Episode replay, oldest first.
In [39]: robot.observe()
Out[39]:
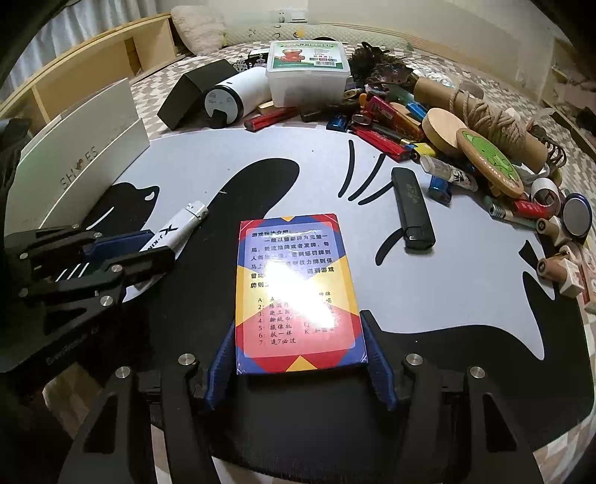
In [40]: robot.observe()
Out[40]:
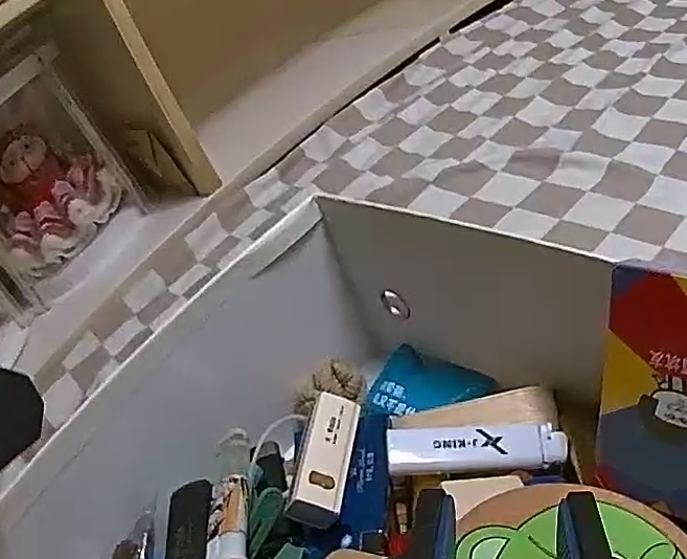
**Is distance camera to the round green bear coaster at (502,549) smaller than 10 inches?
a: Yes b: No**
a

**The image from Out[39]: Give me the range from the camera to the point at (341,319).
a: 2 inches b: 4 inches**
b

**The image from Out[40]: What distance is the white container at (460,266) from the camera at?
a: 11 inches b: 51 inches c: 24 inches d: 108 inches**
a

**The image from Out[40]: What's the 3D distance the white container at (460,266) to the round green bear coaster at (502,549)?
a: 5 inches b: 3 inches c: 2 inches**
a

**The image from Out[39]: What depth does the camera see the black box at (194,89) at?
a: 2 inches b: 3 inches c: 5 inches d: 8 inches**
d

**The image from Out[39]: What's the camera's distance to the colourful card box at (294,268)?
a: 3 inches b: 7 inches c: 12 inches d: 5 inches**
d

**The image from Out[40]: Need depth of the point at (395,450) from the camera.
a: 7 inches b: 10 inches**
b

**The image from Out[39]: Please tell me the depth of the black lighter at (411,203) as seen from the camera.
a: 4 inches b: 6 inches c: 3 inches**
b

